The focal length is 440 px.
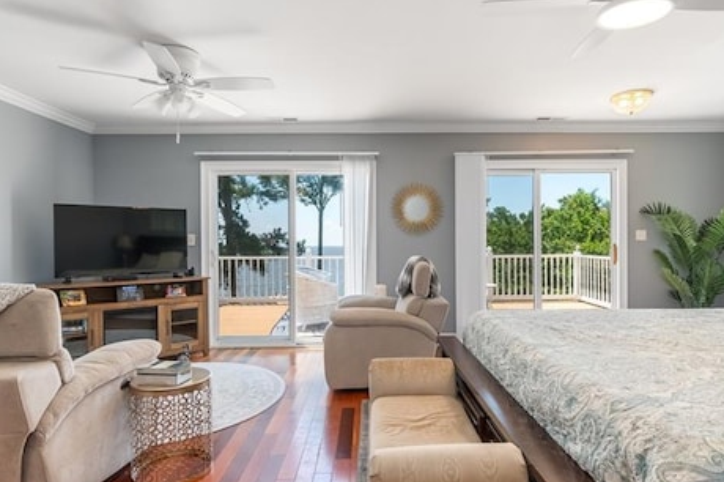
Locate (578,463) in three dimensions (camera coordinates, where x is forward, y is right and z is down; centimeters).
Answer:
(126, 64, 66)

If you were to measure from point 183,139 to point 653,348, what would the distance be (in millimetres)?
4827

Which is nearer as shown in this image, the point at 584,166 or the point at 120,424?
the point at 120,424

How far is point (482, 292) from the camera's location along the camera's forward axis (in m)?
4.83

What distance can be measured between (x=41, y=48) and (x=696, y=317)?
437cm

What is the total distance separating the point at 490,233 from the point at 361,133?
1.92m

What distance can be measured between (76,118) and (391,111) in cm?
329

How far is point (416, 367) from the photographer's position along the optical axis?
2284 millimetres

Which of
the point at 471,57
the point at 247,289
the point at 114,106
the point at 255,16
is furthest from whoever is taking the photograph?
the point at 247,289

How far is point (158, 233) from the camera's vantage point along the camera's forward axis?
4576 mm

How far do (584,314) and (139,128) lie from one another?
4.83 metres

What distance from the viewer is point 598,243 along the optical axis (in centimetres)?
512

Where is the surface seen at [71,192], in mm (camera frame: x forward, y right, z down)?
(4742, -3050, -501)

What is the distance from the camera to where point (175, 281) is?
14.7ft

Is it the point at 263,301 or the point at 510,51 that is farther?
the point at 263,301

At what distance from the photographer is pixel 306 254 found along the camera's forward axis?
503 cm

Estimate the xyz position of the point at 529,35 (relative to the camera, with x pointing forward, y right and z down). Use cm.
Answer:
(275, 105, -128)

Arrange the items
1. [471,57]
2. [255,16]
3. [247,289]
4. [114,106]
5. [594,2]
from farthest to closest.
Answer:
[247,289] → [114,106] → [471,57] → [255,16] → [594,2]

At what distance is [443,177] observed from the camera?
4932 millimetres

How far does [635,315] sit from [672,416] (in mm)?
1671

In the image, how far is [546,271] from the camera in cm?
581

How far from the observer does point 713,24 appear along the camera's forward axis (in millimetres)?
2641

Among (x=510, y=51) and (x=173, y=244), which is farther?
(x=173, y=244)
